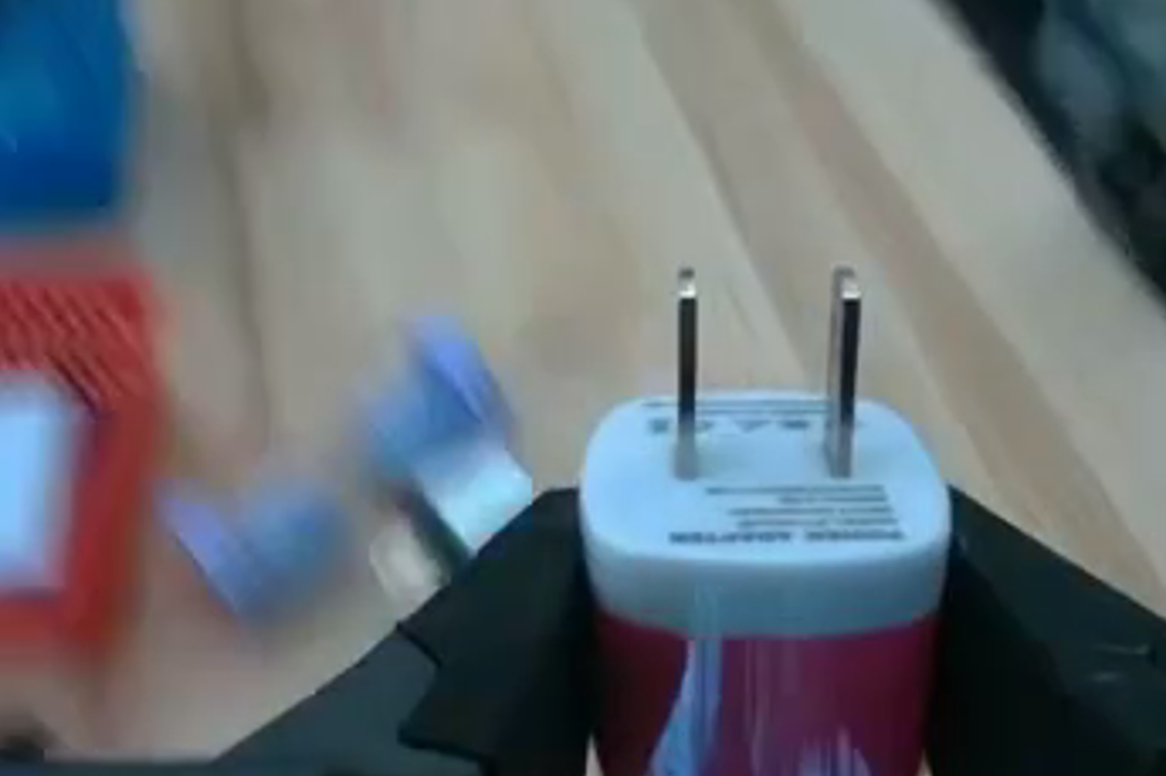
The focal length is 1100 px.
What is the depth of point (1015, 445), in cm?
37.2
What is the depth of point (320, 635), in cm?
32.6
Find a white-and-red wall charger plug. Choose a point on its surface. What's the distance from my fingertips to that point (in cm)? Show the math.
Where the fingertips would meet: at (752, 530), depth ≈ 11.0 cm
White-and-red wall charger plug: at (767, 615), depth ≈ 7.9 cm
Forward = object depth − fingertip depth = 7.9 − 11.0 = -3.1 cm
Right of the fingertips ≈ -0.2 cm
Down from the fingertips ≈ 0.1 cm
Distance = √(forward² + right² + down²) = √((-3.1)² + (-0.2)² + 0.1²) = 3.1 cm
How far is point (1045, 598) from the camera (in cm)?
7.8
